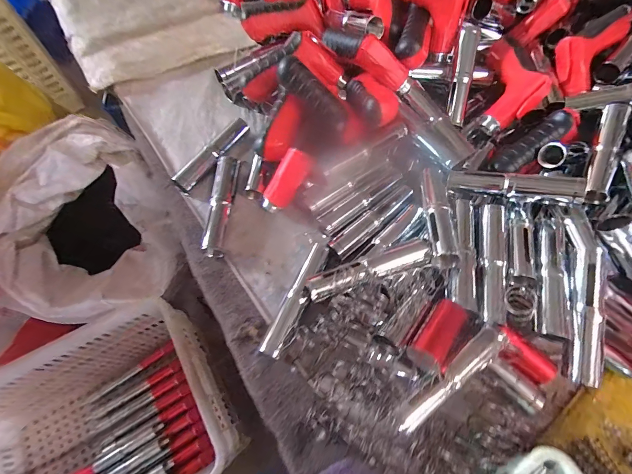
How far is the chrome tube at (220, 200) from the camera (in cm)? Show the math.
Opposite edges: (230, 155), (211, 257)
Actual size ≈ 12.5 cm
Apparent size = sqrt((230 - 211)^2 + (257 - 155)^2) = 104 px
Focal length ≈ 310 px
Depth = focal length * actual size / apparent size = 310 * 12.5 / 104 = 37.3 cm
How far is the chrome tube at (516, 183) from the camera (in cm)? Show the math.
Opposite edges: (447, 181), (585, 190)
Actual size ≈ 14.8 cm
Apparent size = sqrt((585 - 447)^2 + (190 - 181)^2) = 138 px
Depth = focal length * actual size / apparent size = 310 * 14.8 / 138 = 33.2 cm
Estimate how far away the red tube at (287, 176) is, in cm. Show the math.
Opposite edges: (303, 152), (270, 211)
Actual size ≈ 7.9 cm
Apparent size = sqrt((303 - 270)^2 + (211 - 152)^2) = 68 px
Depth = focal length * actual size / apparent size = 310 * 7.9 / 68 = 36.0 cm
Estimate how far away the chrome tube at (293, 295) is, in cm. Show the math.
Opposite edges: (326, 243), (265, 355)
Actual size ≈ 13.6 cm
Apparent size = sqrt((326 - 265)^2 + (355 - 243)^2) = 128 px
Depth = focal length * actual size / apparent size = 310 * 13.6 / 128 = 32.9 cm
